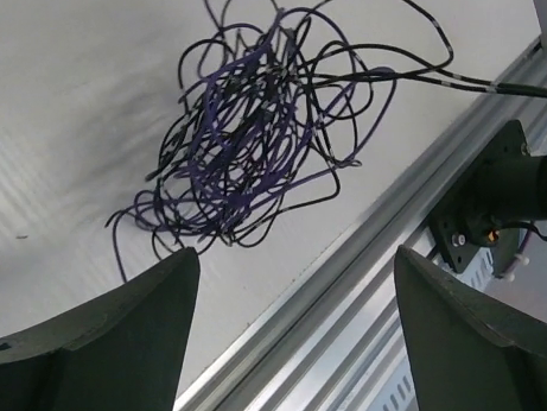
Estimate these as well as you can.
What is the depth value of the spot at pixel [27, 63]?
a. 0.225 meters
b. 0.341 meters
a
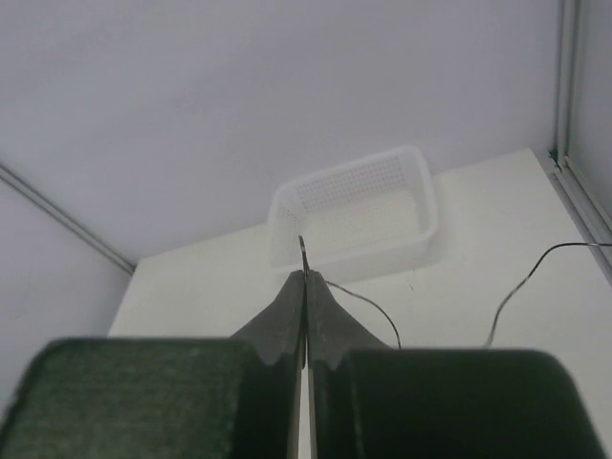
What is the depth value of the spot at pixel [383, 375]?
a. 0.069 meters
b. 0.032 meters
b
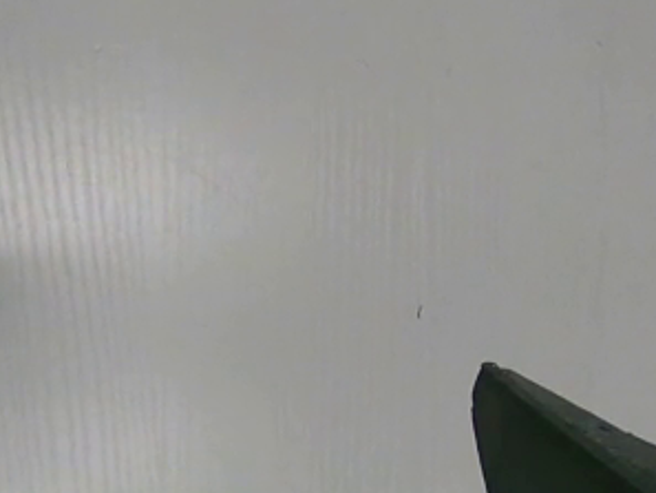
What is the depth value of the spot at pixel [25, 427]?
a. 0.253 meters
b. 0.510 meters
a
